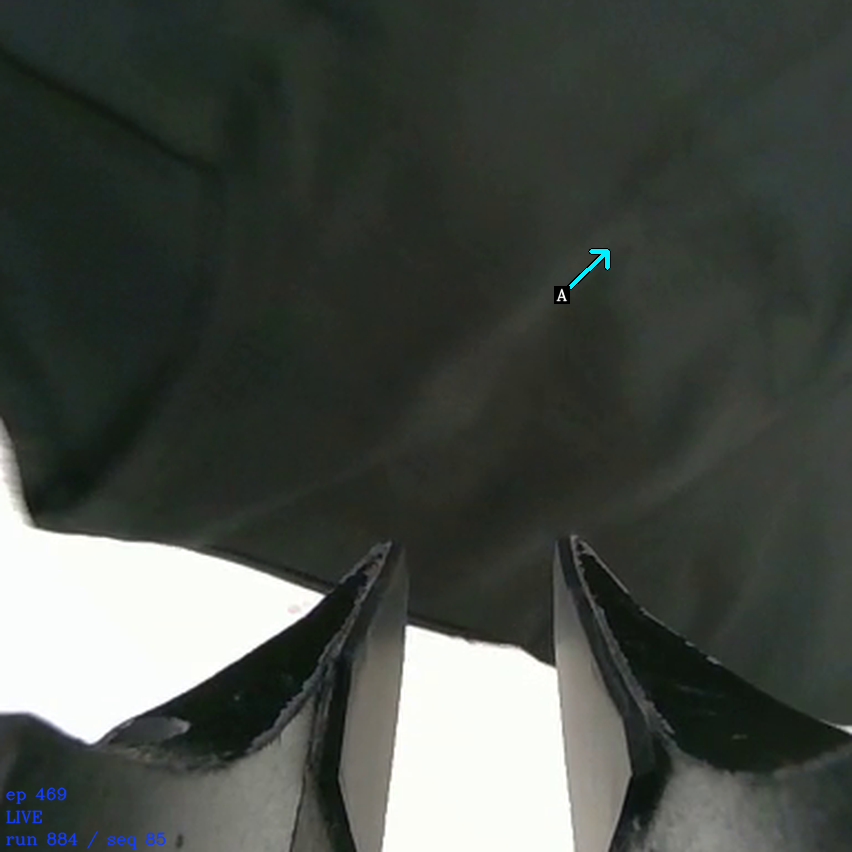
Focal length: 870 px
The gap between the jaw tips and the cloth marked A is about 3 inches.
